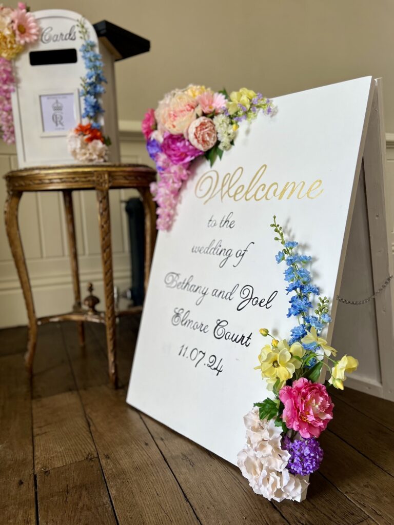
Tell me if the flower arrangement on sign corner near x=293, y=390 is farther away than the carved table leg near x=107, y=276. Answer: nope
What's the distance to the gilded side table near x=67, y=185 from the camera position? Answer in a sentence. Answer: Measured from the camera, the gilded side table near x=67, y=185 is 1.92 metres away.
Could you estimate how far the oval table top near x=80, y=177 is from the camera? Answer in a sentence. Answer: From where the picture was taken, the oval table top near x=80, y=177 is about 1.91 metres away.
